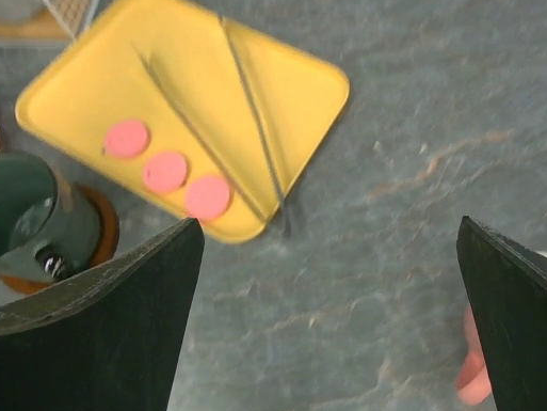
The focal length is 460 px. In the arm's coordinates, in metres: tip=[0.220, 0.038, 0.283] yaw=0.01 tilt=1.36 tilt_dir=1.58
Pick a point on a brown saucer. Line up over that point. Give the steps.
Brown saucer: at (106, 217)
Spot straight below the gripper: (334, 342)
Error right in the image ~ -0.214 m
Error up in the image ~ 0.110 m
Image right, in the arm's axes = (cos(yaw), sin(yaw)) = (cos(0.01), sin(0.01)) = (1.000, 0.010)
Image up, in the arm's axes = (-sin(yaw), cos(yaw)) = (-0.010, 1.000)
Move = error right * image right + error up * image up = -0.214 * (1.000, 0.010) + 0.110 * (-0.010, 1.000) = (-0.215, 0.108) m
Target = tip + move = (0.220, 0.038) + (-0.215, 0.108) = (0.005, 0.146) m
Distance to move = sqrt((-0.215)**2 + 0.108**2) = 0.241 m
Lined up before the move (within 0.02 m)? 0.241 >= 0.02, so no
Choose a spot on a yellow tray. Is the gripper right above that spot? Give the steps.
Yellow tray: at (93, 90)
Spot straight below the gripper: (334, 342)
Error right in the image ~ -0.261 m
Error up in the image ~ 0.259 m
Image right, in the arm's axes = (cos(yaw), sin(yaw)) = (cos(0.01), sin(0.01)) = (1.000, 0.010)
Image up, in the arm's axes = (-sin(yaw), cos(yaw)) = (-0.010, 1.000)
Move = error right * image right + error up * image up = -0.261 * (1.000, 0.010) + 0.259 * (-0.010, 1.000) = (-0.264, 0.256) m
Target = tip + move = (0.220, 0.038) + (-0.264, 0.256) = (-0.044, 0.294) m
Distance to move = sqrt((-0.264)**2 + 0.256**2) = 0.368 m
Lined up (within 0.02 m)? 0.368 >= 0.02, so no
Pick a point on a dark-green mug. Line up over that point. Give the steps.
Dark-green mug: at (15, 222)
Spot straight below the gripper: (334, 342)
Error right in the image ~ -0.284 m
Error up in the image ~ 0.098 m
Image right, in the arm's axes = (cos(yaw), sin(yaw)) = (cos(0.01), sin(0.01)) = (1.000, 0.010)
Image up, in the arm's axes = (-sin(yaw), cos(yaw)) = (-0.010, 1.000)
Move = error right * image right + error up * image up = -0.284 * (1.000, 0.010) + 0.098 * (-0.010, 1.000) = (-0.285, 0.095) m
Target = tip + move = (0.220, 0.038) + (-0.285, 0.095) = (-0.065, 0.133) m
Distance to move = sqrt((-0.285)**2 + 0.095**2) = 0.300 m
Lined up before the move (within 0.02 m)? 0.300 >= 0.02, so no
